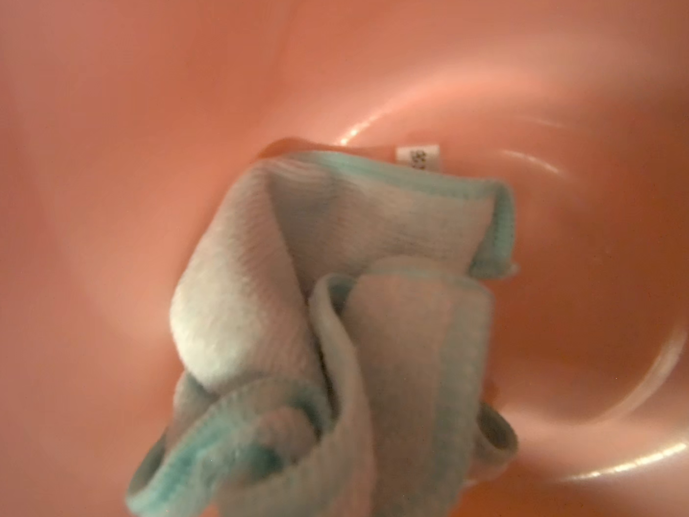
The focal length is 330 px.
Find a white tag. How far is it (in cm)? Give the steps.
Position in the image: (418, 157)
Endpoints: (396, 158), (439, 158)
Size in the image = 439 − 396 = 43 px
True size ≈ 1.3 cm
Distance from the camera = focal length × true size / size in the image = 330 × 1.3 / 43 = 10.0 cm
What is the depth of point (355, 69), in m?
0.098
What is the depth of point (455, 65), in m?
0.097
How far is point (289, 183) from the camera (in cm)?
9.3
